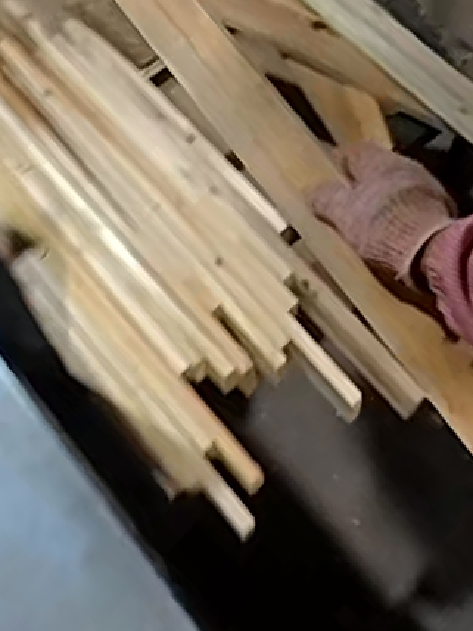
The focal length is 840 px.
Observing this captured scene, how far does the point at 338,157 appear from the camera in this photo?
66.4 cm

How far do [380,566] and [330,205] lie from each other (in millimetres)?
712

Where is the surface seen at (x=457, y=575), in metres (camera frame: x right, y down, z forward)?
(0.308, 0.363, 1.188)

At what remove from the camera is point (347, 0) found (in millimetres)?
963

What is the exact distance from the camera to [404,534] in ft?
3.95

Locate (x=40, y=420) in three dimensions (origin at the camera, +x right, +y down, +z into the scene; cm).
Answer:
(-13.9, 7.4, 59.0)

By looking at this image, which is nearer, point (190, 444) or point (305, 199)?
point (305, 199)

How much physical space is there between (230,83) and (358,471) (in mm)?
687

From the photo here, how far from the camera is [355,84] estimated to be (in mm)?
939

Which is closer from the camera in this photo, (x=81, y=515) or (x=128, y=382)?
(x=81, y=515)

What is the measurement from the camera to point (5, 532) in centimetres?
55.9

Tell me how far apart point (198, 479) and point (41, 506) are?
21.0 cm

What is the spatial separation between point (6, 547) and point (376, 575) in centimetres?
75.9

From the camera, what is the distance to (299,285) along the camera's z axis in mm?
816

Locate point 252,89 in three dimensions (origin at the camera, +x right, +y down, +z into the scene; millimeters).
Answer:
(13, -186, 693)

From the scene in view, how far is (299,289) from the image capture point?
81.7 cm

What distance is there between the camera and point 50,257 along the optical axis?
32.63 inches

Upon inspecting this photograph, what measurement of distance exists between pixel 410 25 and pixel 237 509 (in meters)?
0.59

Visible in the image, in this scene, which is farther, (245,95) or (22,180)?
(22,180)

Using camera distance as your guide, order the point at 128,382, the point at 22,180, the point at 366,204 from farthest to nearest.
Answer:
the point at 22,180 → the point at 128,382 → the point at 366,204

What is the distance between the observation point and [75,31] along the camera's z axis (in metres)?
0.92

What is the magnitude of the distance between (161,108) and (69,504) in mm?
478

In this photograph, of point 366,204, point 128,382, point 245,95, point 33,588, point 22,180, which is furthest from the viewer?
point 22,180
